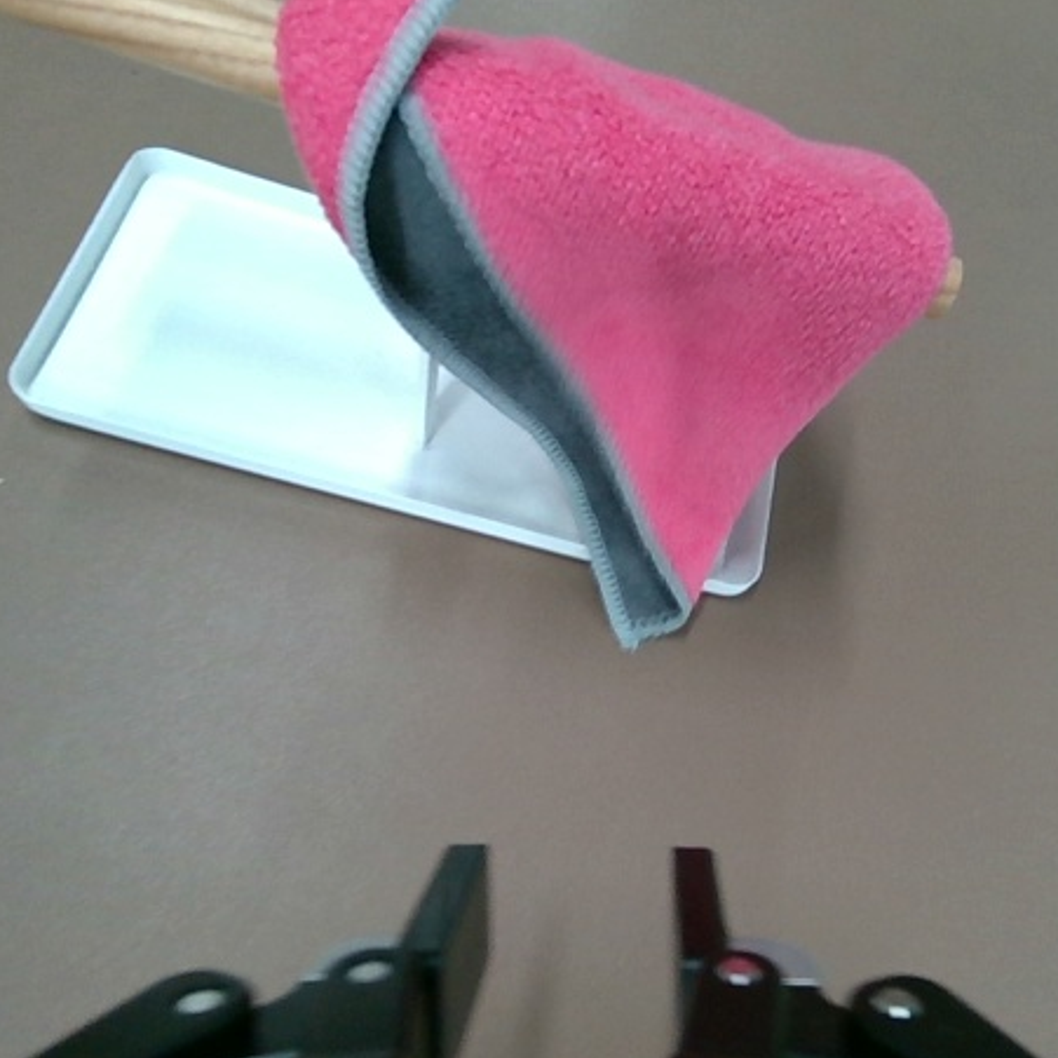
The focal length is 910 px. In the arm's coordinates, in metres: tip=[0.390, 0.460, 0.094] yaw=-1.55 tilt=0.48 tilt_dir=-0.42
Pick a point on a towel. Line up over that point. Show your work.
Towel: pixel (676, 242)
Where the gripper would land: (525, 892)
Offset right in the picture ≈ 0.018 m
Offset up in the picture ≈ 0.133 m
Picture right, in the arm's axes = (cos(yaw), sin(yaw)) = (cos(-1.55), sin(-1.55)) = (0.021, -1.000)
Picture up, in the arm's axes = (-sin(yaw), cos(yaw)) = (1.000, 0.021)
Move = offset right · picture right + offset up · picture up = 0.018 · (0.021, -1.000) + 0.133 · (1.000, 0.021) = (0.133, -0.015) m
Goal = tip + move = (0.390, 0.460) + (0.133, -0.015) = (0.523, 0.445) m
Length of the move = √(0.133² + (-0.015)²) = 0.134 m
Already lined up (within 0.02 m)? 0.134 ≥ 0.02, so no
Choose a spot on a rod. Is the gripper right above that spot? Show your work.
Rod: pixel (139, 17)
Where the gripper would land: (525, 892)
Offset right in the picture ≈ -0.093 m
Offset up in the picture ≈ 0.165 m
Picture right, in the arm's axes = (cos(yaw), sin(yaw)) = (cos(-1.55), sin(-1.55)) = (0.021, -1.000)
Picture up, in the arm's axes = (-sin(yaw), cos(yaw)) = (1.000, 0.021)
Move = offset right · picture right + offset up · picture up = -0.093 · (0.021, -1.000) + 0.165 · (1.000, 0.021) = (0.163, 0.096) m
Goal = tip + move = (0.390, 0.460) + (0.163, 0.096) = (0.553, 0.556) m
Length of the move = √(0.163² + 0.096²) = 0.189 m
Lined up (within 0.02 m)? 0.189 ≥ 0.02, so no
